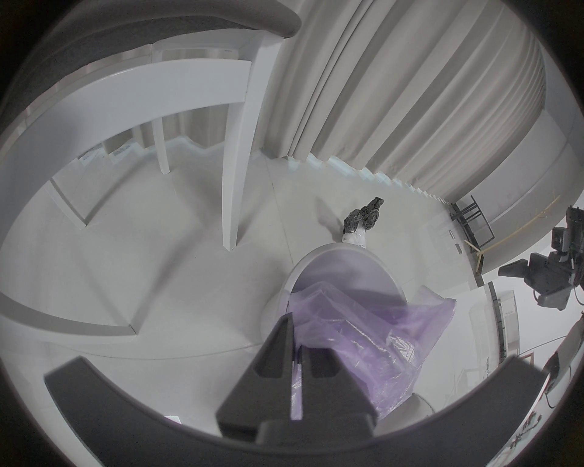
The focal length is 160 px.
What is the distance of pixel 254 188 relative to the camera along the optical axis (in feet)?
1.789

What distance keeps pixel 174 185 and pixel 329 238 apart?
1.834 ft

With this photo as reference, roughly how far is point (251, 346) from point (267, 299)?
0.120 m

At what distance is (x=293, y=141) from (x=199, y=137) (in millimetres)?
386

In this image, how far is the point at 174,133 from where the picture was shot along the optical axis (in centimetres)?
48.9

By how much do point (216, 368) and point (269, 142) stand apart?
78.5 centimetres

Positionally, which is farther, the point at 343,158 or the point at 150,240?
the point at 343,158

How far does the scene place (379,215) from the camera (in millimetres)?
763

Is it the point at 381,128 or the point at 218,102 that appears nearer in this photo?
the point at 218,102

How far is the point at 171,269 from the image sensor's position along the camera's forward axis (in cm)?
32.3

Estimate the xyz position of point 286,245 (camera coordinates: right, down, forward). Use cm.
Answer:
(-1.8, 3.4, 47.7)

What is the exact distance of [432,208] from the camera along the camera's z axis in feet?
4.338

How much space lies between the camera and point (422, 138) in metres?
0.724

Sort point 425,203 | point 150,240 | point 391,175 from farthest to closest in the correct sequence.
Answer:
point 425,203 > point 391,175 > point 150,240

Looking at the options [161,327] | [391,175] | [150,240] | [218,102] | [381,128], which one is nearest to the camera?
[218,102]

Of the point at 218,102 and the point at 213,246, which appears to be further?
the point at 213,246

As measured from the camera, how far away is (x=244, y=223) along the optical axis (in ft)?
1.517

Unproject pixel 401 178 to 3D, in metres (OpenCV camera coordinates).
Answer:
(0.916, -0.472, 1.122)

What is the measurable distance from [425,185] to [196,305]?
194.7 centimetres

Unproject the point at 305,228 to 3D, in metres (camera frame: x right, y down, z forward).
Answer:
(0.045, -0.022, 0.538)

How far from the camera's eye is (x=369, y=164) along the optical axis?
2.921 ft

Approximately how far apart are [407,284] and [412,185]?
1.120 metres

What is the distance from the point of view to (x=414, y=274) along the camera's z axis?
0.649m
